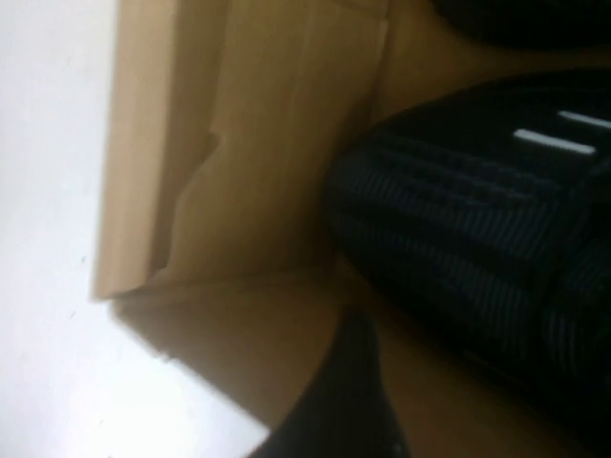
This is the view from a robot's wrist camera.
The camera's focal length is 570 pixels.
Checking: how far is point (21, 93) from my camera right now? -> 20.1 in
Please compute the straight-line distance between point (21, 93) and point (501, 164). -> 18.5 in
Compared to point (503, 413), how much farther from the lens is point (505, 46)? -> 1.9 in
Is it the case that point (271, 315) is closer to the camera than point (501, 164)? Answer yes or no. -> No
I want to know how far point (245, 243) is from point (576, 142). -> 4.8 in
depth of point (576, 142) -> 6.1 in
How far is point (245, 243) from where the picture was taken? -> 8.9 in
